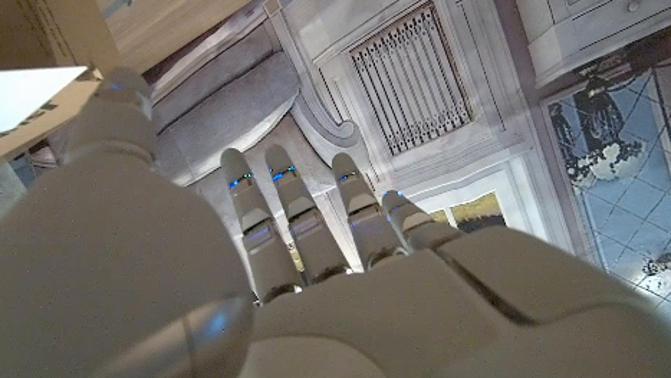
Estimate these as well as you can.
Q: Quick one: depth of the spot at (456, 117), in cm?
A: About 55.2 centimeters.
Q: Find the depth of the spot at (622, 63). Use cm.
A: About 49.8 centimeters.
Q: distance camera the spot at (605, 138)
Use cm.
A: About 53.2 centimeters.
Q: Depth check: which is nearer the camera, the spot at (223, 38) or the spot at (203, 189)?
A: The spot at (223, 38).
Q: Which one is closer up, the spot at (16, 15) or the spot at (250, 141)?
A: The spot at (16, 15).
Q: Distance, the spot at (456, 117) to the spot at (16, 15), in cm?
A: About 54.1 centimeters.
